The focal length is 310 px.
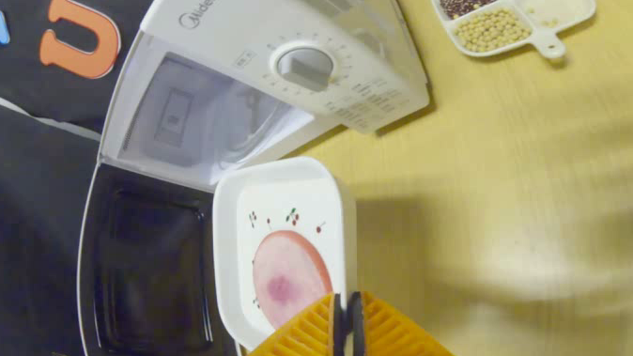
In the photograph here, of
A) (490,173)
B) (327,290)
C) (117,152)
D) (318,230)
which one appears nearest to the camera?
(327,290)

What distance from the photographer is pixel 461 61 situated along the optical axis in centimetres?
24.6

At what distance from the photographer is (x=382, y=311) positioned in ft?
0.379

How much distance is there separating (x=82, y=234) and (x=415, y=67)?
469mm

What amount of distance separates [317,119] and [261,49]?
0.141 metres

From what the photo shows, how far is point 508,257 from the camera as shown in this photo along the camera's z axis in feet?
0.566

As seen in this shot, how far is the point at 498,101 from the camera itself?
211mm

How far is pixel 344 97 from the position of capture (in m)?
0.234

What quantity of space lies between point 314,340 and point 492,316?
0.492 feet

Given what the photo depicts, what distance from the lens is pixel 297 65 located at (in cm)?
18.4

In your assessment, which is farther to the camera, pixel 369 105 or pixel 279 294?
pixel 369 105

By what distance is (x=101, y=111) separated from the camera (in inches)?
28.60

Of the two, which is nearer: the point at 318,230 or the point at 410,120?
the point at 318,230

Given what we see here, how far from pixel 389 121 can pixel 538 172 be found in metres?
0.144

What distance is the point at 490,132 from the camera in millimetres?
211

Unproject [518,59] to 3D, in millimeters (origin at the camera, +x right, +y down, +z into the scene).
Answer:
(175, -118, 200)

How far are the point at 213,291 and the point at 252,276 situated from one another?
0.245 metres

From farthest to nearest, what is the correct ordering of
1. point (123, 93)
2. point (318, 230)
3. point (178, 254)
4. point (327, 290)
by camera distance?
point (178, 254) → point (123, 93) → point (318, 230) → point (327, 290)

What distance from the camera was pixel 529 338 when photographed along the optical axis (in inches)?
5.49

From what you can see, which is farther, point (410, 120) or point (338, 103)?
point (410, 120)

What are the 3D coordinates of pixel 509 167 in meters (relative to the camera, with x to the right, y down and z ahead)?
(0.145, -0.009, 0.193)

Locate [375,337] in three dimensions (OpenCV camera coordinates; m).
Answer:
(0.021, 0.069, 0.098)

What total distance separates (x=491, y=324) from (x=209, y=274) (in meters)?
0.388
